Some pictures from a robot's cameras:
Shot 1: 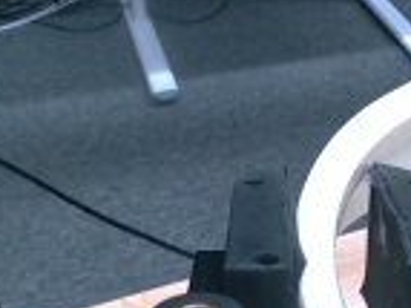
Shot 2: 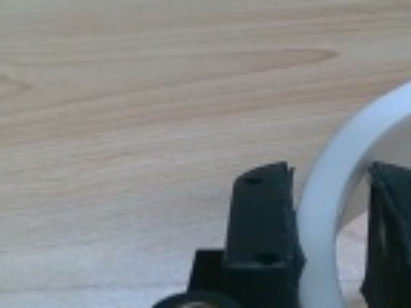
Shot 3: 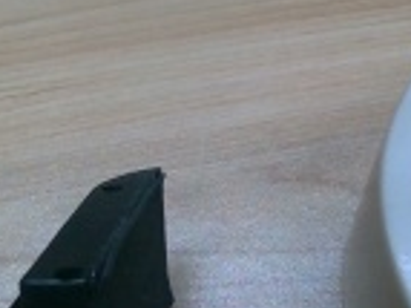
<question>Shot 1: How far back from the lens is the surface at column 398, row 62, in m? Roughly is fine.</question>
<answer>Approximately 1.7 m.</answer>
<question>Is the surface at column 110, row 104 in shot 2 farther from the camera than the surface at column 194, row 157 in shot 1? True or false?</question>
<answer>False.</answer>
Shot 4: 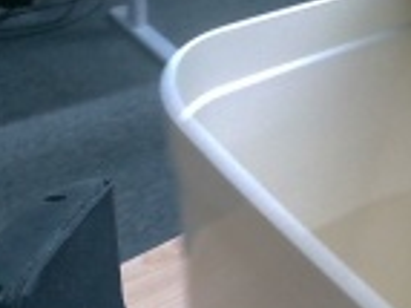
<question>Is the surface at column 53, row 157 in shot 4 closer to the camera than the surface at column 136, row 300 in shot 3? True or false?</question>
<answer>False.</answer>
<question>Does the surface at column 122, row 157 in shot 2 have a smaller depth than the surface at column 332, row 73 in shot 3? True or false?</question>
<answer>False.</answer>
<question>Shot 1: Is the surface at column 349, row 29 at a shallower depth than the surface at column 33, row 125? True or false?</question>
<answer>False.</answer>
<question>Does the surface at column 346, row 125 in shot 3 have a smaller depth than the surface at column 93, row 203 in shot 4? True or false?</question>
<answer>False.</answer>
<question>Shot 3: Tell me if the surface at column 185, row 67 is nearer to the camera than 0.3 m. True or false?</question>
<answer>True.</answer>
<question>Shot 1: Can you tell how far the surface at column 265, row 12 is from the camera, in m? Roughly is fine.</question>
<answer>Approximately 1.9 m.</answer>
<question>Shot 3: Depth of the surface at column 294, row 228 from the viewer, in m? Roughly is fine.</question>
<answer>Approximately 0.1 m.</answer>
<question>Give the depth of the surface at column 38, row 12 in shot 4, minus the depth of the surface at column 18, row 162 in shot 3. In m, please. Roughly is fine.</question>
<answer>2.0 m.</answer>
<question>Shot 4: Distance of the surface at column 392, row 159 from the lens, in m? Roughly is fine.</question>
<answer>Approximately 0.3 m.</answer>
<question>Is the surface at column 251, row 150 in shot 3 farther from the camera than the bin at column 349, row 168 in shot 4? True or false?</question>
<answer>False.</answer>
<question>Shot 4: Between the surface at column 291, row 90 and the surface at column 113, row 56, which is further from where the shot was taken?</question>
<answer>The surface at column 113, row 56.</answer>
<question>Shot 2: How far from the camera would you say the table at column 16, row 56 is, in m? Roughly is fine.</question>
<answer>Approximately 0.2 m.</answer>
